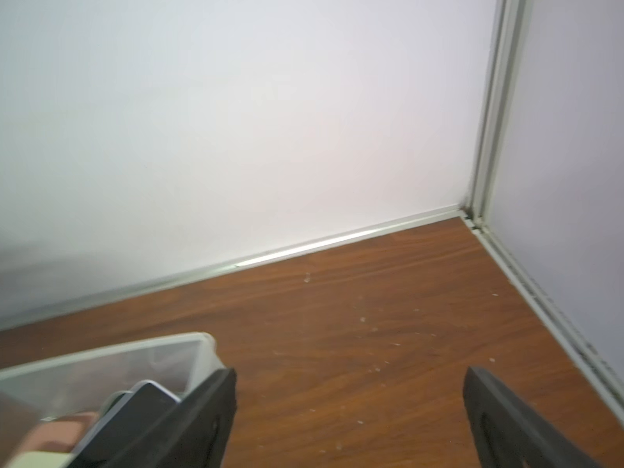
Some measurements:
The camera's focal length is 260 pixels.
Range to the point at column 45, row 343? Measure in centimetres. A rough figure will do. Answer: Roughly 51 centimetres
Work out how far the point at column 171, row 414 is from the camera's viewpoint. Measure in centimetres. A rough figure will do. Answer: Roughly 8 centimetres
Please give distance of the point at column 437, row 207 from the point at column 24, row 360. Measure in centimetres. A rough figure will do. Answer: Roughly 77 centimetres
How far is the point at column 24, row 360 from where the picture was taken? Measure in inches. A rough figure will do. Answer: Roughly 19 inches
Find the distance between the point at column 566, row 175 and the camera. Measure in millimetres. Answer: Roughly 281 millimetres
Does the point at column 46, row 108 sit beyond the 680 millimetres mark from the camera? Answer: No
